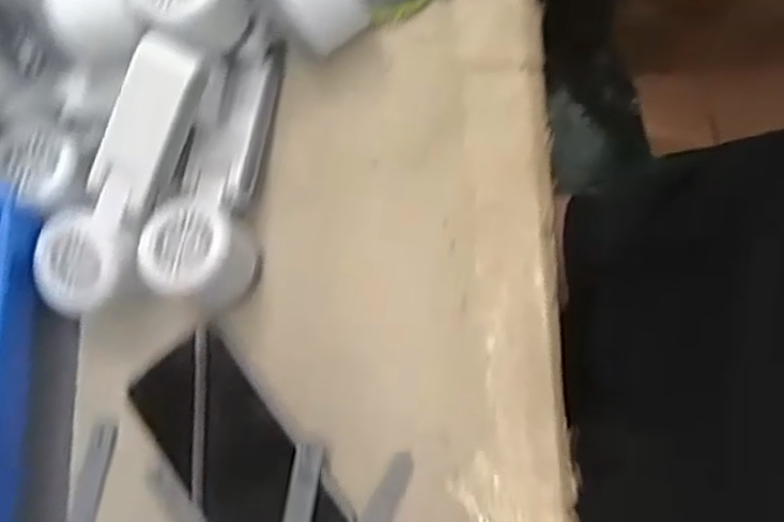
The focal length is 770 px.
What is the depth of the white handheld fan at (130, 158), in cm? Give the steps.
Opposite edges: (188, 48), (57, 312)
Real size ≈ 17.6 cm
Apparent size = √((188 − 57)² + (312 − 48)²) = 295 px
Depth = focal length × real size ÷ apparent size = 770 × 17.6 ÷ 295 = 45.9 cm
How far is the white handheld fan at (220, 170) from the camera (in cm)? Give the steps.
Opposite edges: (237, 66), (209, 315)
Real size ≈ 15.9 cm
Apparent size = √((237 − 209)² + (315 − 66)²) = 251 px
Depth = focal length × real size ÷ apparent size = 770 × 15.9 ÷ 251 = 48.8 cm
